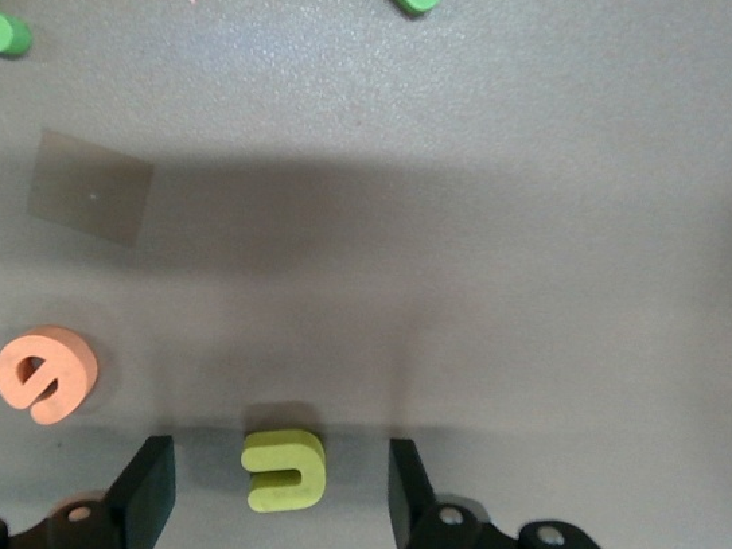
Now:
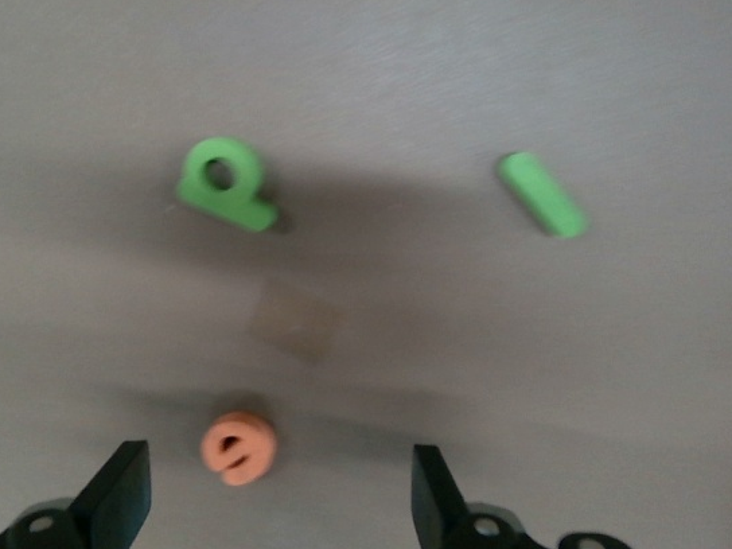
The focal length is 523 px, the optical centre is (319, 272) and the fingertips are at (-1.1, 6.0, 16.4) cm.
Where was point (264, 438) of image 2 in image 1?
[77, 356]
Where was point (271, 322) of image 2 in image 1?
[56, 193]
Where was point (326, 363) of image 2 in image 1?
[142, 245]
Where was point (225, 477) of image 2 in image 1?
[33, 413]
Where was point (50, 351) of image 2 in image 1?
out of view
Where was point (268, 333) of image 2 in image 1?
[56, 209]
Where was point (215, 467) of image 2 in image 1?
[19, 403]
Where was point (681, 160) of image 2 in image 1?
out of view
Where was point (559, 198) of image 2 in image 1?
out of view
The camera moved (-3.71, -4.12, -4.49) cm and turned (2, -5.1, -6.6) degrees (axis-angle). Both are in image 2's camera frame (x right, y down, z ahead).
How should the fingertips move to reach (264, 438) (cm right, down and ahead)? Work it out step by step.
In image 1: (77, 356)
Lens distortion: small
Without the rotation = (77, 356) rotated by (-2, 5.1, 6.6) degrees = (122, 346)
Disparity in x = 122 − 264 = -142 px
Pixels from centre = 122 − 319 = -197 px
Depth = (focal length × move right − pixels from centre × move ahead) / disparity = (523 × (-3.71) − (-197) × (-4.49)) / (-142) = (-1940.33 − 884.53) / (-142) = -2824.86 / (-142) = 19.9 cm
Right of the camera = (x − centre x) × depth / focal length = (264 − 319) × 19.9 / 523 = -2.1 cm
Down from the camera = (y − centre y) × depth / focal length = (438 − 272) × 19.9 / 523 = 6.3 cm
Offset = (right, down, depth) − fingertips = (-2.1, 6.3, 19.9) − (-1.1, 6.0, 16.4) = (-1.0, 0.3, 3.5) cm
Between the fingers? no
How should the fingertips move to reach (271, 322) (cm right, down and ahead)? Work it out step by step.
In image 1: (56, 193)
Lens distortion: small
Without the rotation = (56, 193) rotated by (-2, 5.1, 6.6) degrees = (122, 188)
Disparity in x = 122 − 271 = -149 px
Pixels from centre = 122 − 319 = -197 px
Depth = (focal length × move right − pixels from centre × move ahead) / disparity = (523 × (-3.71) − (-197) × (-4.49)) / (-149) = (-1940.33 − 884.53) / (-149) = -2824.86 / (-149) = 19.0 cm
Right of the camera = (x − centre x) × depth / focal length = (271 − 319) × 19.0 / 523 = -1.7 cm
Down from the camera = (y − centre y) × depth / focal length = (322 − 272) × 19.0 / 523 = 1.8 cm
Offset = (right, down, depth) − fingertips = (-1.7, 1.8, 19.0) − (-1.1, 6.0, 16.4) = (-0.6, -4.2, 2.6) cm
Between the fingers? no
